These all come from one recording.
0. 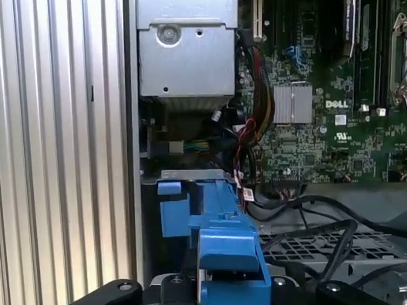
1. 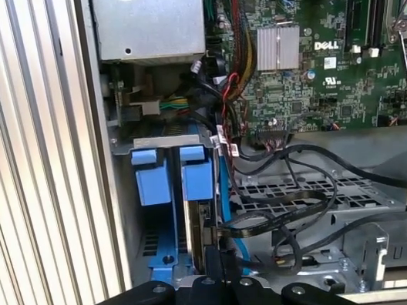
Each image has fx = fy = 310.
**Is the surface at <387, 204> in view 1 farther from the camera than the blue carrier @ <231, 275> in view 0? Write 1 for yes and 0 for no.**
1

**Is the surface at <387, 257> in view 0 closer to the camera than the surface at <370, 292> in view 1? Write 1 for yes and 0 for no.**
0

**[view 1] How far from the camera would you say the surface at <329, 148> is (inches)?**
14.8 inches

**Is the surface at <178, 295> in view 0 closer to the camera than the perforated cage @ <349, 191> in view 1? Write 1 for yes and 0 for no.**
1

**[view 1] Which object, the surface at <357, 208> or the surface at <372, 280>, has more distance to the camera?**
the surface at <357, 208>

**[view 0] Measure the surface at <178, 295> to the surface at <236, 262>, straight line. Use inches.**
0.9 inches

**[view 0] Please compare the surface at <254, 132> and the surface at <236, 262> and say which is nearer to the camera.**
the surface at <236, 262>

